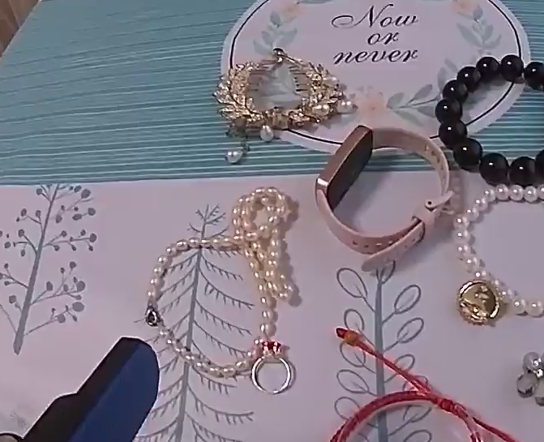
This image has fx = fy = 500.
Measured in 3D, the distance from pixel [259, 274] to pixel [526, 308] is one hundred twenty-two millimetres.
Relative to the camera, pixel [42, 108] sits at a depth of three hundred forty millimetres.
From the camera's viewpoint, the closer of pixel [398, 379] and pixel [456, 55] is pixel [398, 379].
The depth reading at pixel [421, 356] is one hundred ninety-six millimetres.
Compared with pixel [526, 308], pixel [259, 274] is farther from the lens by forty millimetres.
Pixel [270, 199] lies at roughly two hundred fifty-two millimetres from the camera.
